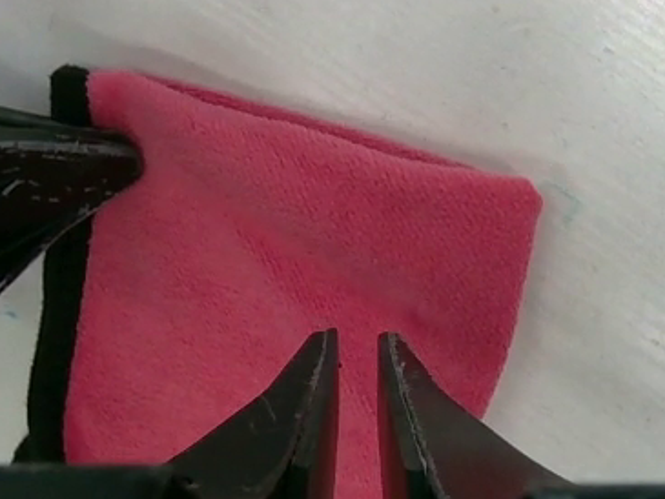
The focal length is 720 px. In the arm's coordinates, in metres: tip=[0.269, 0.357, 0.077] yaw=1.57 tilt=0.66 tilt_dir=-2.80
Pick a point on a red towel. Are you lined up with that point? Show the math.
Red towel: pixel (272, 224)
Going straight down, the gripper lands at: (405, 280)
Gap right in the picture ≈ -0.039 m
Gap up in the picture ≈ 0.013 m
Picture right, in the arm's axes = (cos(yaw), sin(yaw)) = (cos(1.57), sin(1.57)) = (0.001, 1.000)
Picture up, in the arm's axes = (-sin(yaw), cos(yaw)) = (-1.000, 0.001)
Move = gap right × picture right + gap up × picture up = -0.039 × (0.001, 1.000) + 0.013 × (-1.000, 0.001) = (-0.013, -0.039) m
Goal = tip + move = (0.269, 0.357) + (-0.013, -0.039) = (0.256, 0.318) m
Distance to move = √((-0.013)² + (-0.039)²) = 0.041 m
Lined up (within 0.02 m)? 0.041 ≥ 0.02, so no
